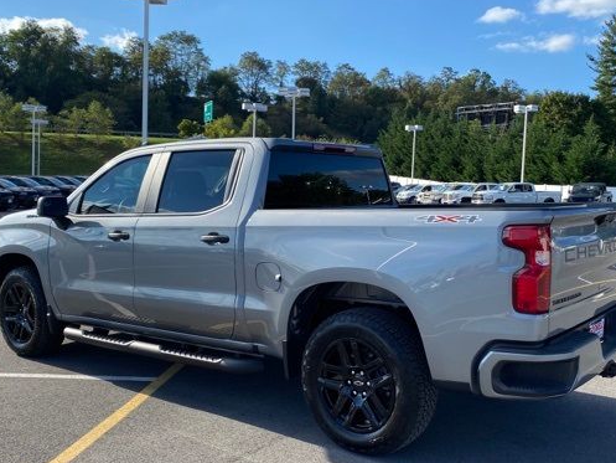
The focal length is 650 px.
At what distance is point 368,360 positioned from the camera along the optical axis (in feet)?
13.1

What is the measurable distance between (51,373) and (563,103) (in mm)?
65227

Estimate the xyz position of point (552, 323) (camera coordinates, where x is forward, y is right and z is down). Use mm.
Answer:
(3512, 1322, 497)

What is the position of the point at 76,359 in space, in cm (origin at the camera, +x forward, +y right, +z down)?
(619, -219, 121)

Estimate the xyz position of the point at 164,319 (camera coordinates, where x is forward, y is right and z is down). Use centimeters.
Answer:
(494, -109, 67)

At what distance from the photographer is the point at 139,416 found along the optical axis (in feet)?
15.3

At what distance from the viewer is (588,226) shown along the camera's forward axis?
3854mm

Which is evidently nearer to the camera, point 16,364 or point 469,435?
point 469,435

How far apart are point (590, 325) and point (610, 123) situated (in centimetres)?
6892

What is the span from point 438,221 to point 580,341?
1.04 m

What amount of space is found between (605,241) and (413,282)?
4.40ft

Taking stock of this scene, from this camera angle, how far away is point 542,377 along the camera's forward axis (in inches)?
136

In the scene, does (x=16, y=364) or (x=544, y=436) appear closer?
(x=544, y=436)

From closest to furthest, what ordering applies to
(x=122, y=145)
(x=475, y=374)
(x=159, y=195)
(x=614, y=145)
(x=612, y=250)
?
(x=475, y=374) → (x=612, y=250) → (x=159, y=195) → (x=614, y=145) → (x=122, y=145)

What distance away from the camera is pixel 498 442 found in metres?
4.31

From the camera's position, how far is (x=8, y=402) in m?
4.90

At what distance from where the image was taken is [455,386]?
3.64 meters

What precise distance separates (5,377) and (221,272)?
236cm

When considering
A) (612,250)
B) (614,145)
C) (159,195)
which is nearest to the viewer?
(612,250)

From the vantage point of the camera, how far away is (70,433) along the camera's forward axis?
431 cm

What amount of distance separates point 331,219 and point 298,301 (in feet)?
1.98

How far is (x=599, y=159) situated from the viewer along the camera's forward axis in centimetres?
5077

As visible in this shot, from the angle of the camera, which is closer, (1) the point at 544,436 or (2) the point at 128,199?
(1) the point at 544,436
